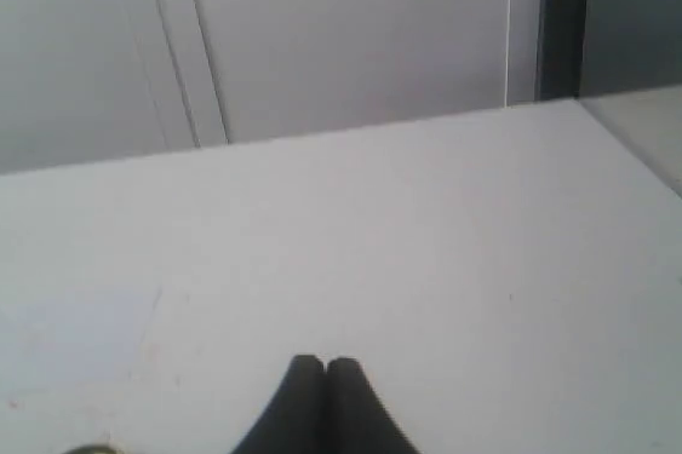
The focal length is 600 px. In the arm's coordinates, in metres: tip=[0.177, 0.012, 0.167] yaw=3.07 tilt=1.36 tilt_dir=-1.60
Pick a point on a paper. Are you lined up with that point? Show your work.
Paper: pixel (13, 350)
Where the gripper would land, going straight down: below the image
Offset right in the image ≈ -0.267 m
Offset up in the image ≈ 0.251 m
Image right, in the arm's axes = (cos(yaw), sin(yaw)) = (cos(3.07), sin(3.07)) = (-0.997, 0.072)
Image up, in the arm's axes = (-sin(yaw), cos(yaw)) = (-0.072, -0.997)
Move = offset right × image right + offset up × image up = -0.267 × (-0.997, 0.072) + 0.251 × (-0.072, -0.997) = (0.248, -0.269) m
Goal = tip + move = (0.177, 0.012) + (0.248, -0.269) = (0.425, -0.257) m
Length of the move = √(0.248² + (-0.269)²) = 0.366 m
Lined up (within 0.02 m)? 0.366 ≥ 0.02, so no
